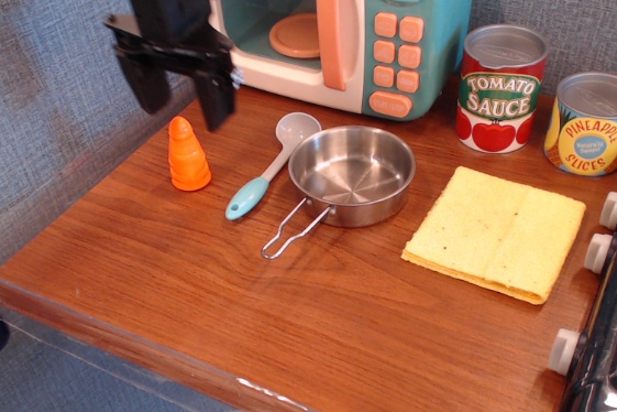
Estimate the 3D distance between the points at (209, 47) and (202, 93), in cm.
3.2
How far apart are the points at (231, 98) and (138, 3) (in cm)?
8.5
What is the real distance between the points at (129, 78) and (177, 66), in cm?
4.3
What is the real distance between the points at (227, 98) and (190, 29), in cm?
5.2
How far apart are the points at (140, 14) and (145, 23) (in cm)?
0.6
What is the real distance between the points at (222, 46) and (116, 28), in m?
0.085
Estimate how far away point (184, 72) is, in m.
0.454
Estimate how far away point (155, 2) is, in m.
0.411
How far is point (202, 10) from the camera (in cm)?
44.6
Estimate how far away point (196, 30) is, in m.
0.440
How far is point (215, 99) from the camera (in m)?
0.446
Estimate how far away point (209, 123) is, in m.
0.467
